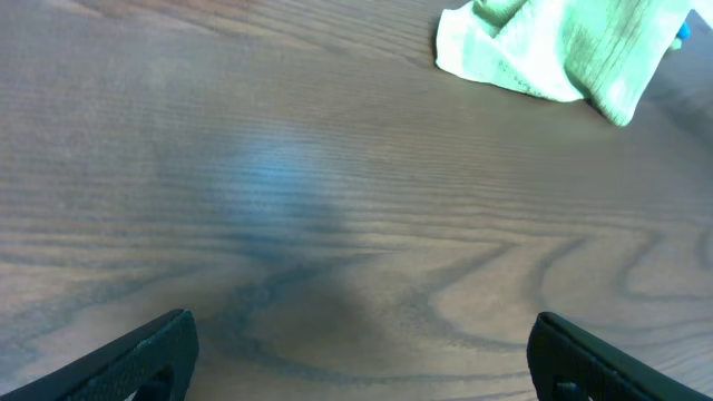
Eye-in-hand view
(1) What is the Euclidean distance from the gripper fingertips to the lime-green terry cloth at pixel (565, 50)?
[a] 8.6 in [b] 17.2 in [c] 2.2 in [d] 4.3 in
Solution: [b]
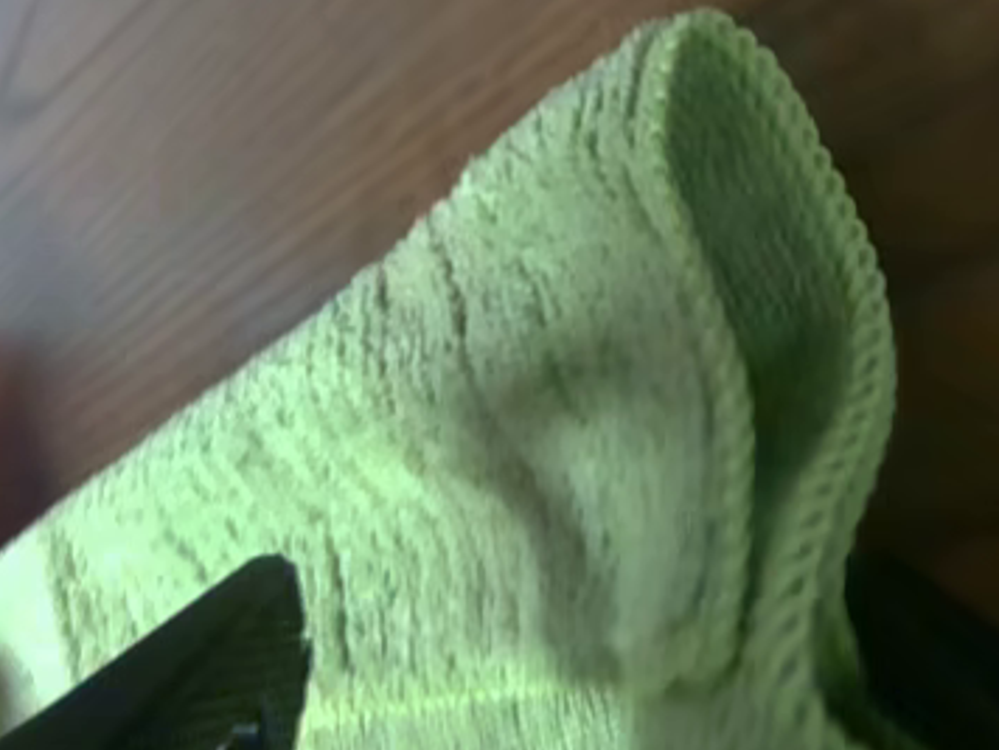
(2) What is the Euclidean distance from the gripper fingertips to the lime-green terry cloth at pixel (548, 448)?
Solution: 0.7 in
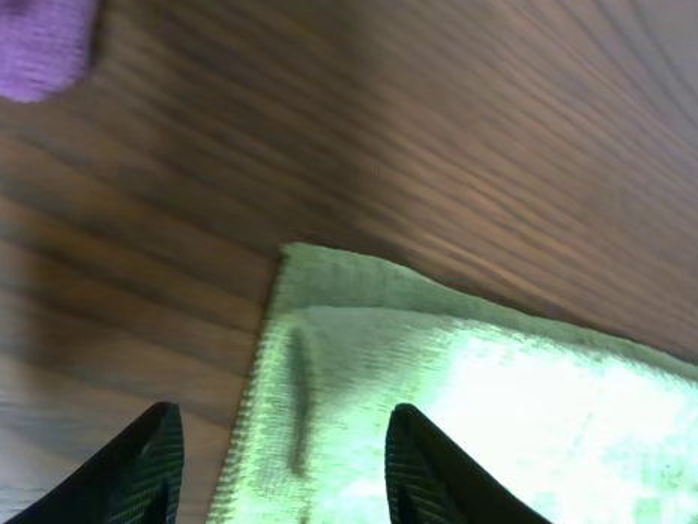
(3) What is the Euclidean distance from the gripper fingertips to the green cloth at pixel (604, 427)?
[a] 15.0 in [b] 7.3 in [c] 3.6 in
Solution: [b]
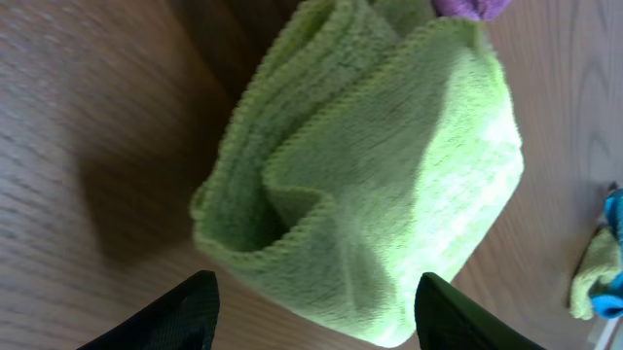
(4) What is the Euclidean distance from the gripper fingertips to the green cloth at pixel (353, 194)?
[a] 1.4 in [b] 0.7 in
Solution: [a]
